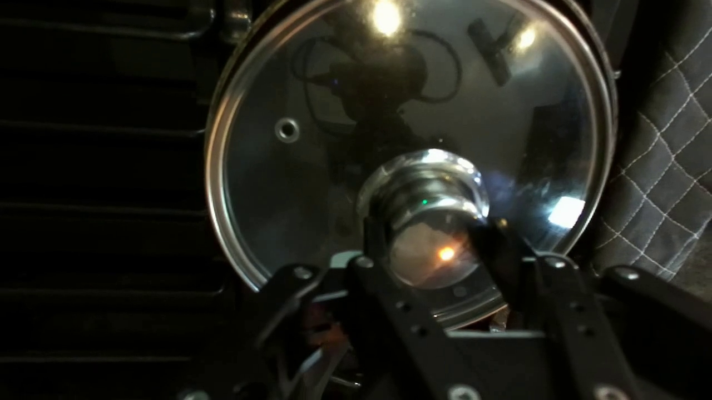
Looking at this photo, what's the depth of the stitched cloth located at 662,167?
30.3cm
Could you tell me how far apart the stitched cloth located at 662,167 and the surface at 586,68 really are?
17.3cm
Of the lid located at 412,122 and the surface at 219,321, which one is farther from the camera?
The surface at 219,321
Quick one: depth of the surface at 293,78?
17.7cm
Which is closer: the surface at 176,358, the surface at 586,68?
The surface at 586,68
Camera-to-surface at 15,206 range?
24.3cm
